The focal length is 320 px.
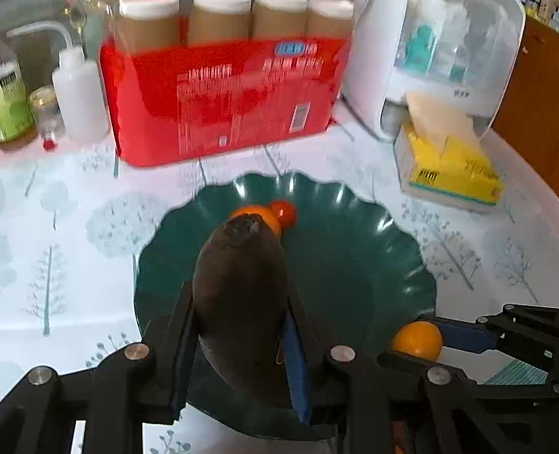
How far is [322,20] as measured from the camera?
301 mm

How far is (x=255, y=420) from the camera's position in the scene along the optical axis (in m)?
0.17

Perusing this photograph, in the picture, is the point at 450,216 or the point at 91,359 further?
the point at 450,216

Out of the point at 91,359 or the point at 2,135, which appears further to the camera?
the point at 2,135

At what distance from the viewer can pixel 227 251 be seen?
0.296 feet

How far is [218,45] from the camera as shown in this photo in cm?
25.6

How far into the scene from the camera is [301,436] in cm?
16.8

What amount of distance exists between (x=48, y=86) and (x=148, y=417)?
0.48m

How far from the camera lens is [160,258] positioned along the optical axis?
0.799ft

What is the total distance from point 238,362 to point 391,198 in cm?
30.9

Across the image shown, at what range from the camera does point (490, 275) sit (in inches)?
11.96

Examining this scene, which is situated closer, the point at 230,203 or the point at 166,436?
the point at 166,436

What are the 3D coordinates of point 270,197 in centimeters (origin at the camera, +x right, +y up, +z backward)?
(-0.8, 2.8, -31.5)

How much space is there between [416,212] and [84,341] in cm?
35.6

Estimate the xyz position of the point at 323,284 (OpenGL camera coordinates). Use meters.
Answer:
(0.038, -0.048, -0.268)

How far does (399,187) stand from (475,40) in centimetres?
28.4

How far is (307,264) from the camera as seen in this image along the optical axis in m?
0.28

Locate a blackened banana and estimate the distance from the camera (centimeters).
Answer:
(241, 301), 9.2 centimeters
